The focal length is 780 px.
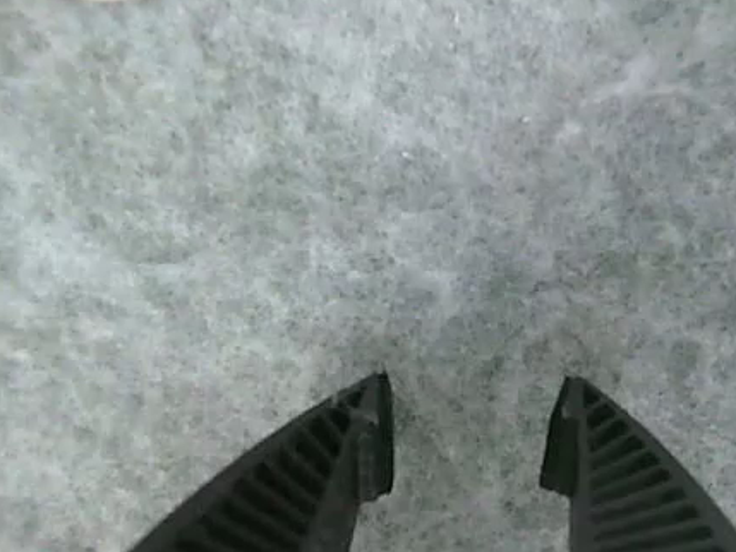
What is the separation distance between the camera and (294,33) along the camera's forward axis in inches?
4.94

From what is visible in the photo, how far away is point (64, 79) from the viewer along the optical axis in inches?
4.84

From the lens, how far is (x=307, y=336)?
0.425 feet

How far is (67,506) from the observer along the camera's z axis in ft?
0.423

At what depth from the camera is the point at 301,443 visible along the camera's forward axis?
0.348 feet

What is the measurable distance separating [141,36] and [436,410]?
0.250 ft

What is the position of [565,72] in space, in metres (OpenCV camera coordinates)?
(0.033, -0.034, 0.130)

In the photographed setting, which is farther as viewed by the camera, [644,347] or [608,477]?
[644,347]

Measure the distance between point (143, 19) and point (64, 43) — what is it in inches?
0.48

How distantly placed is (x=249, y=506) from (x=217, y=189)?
53 mm

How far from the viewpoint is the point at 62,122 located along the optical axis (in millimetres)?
123

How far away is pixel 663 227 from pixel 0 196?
108 millimetres

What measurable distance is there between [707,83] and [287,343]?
3.35 inches

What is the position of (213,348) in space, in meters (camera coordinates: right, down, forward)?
(-0.025, 0.012, 0.128)

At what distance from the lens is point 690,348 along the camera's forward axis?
0.136 m

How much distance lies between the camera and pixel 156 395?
0.421 feet

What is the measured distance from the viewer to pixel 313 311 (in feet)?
0.423

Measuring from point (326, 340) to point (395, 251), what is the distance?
1.9cm

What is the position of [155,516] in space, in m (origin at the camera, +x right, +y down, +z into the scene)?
(-0.034, 0.039, 0.131)
